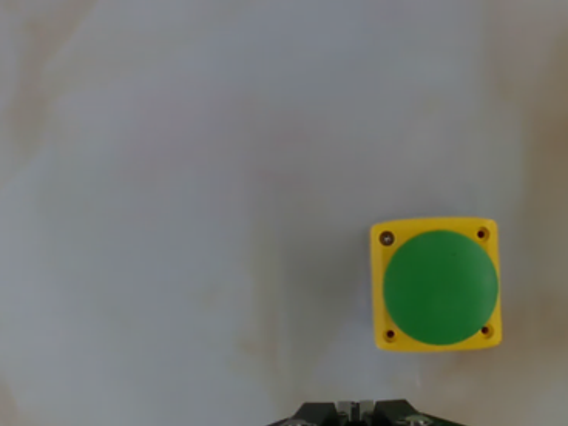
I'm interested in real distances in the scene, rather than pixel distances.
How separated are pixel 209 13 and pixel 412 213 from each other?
17.5 cm

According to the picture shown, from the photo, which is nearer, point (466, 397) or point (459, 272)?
point (459, 272)

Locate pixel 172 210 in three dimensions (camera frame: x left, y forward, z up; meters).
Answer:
(0.068, 0.440, 0.001)

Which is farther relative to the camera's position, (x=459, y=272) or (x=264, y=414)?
(x=264, y=414)

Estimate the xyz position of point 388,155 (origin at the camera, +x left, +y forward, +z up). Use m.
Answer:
(-0.065, 0.430, 0.036)

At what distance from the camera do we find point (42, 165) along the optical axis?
44.5cm

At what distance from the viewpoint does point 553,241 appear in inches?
16.65

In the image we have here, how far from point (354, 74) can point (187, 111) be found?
0.344 feet

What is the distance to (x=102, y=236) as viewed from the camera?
44.3cm

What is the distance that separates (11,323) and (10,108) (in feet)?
0.428

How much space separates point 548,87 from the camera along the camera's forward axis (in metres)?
0.422

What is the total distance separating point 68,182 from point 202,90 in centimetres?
9.9

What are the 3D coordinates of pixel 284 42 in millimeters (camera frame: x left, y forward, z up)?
(-1, 434, 105)

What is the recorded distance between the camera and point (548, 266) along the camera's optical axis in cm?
42.3

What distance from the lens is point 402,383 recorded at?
43.1 centimetres

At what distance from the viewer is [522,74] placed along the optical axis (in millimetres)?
424

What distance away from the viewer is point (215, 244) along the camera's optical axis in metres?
0.438

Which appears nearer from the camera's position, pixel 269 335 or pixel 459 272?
pixel 459 272

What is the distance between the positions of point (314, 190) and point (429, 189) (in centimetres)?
7.2

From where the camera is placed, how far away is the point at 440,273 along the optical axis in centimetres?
35.2

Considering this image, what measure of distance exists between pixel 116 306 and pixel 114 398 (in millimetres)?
57
